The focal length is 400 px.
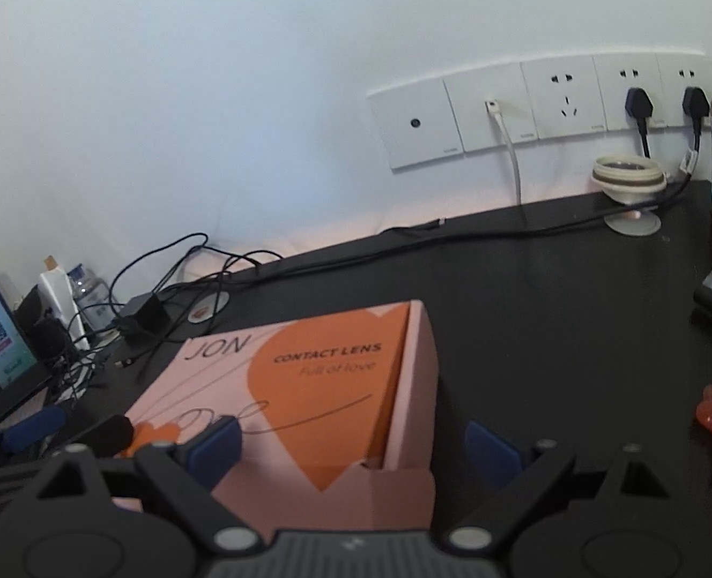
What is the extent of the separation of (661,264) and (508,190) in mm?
205

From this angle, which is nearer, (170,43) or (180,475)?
(180,475)

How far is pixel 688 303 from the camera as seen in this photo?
208 mm

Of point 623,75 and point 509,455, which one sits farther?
point 623,75

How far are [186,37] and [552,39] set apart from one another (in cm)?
41.4

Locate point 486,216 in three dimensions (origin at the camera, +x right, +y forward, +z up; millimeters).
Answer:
(139, 408, 80)

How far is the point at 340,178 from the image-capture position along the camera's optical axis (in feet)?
1.503

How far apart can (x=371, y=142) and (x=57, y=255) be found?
0.637 metres

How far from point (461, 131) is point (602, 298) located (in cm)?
23.6

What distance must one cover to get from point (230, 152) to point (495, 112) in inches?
12.38

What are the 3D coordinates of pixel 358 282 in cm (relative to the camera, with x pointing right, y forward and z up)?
(0.3, 38.7, 0.7)

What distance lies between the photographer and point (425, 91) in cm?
38.0

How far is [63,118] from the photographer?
0.461 meters

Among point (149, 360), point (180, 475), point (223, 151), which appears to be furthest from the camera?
point (223, 151)

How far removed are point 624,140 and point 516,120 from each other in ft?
0.433

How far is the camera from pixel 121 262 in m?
0.596

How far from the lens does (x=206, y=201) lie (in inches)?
19.96

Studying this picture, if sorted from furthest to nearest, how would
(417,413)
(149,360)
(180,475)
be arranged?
1. (149,360)
2. (417,413)
3. (180,475)

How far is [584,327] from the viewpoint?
233 mm

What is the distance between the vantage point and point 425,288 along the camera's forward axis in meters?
0.336

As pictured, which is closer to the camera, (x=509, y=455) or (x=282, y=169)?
(x=509, y=455)

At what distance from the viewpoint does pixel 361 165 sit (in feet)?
1.460

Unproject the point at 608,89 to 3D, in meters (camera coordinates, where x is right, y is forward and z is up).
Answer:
(0.268, 0.324, 0.223)
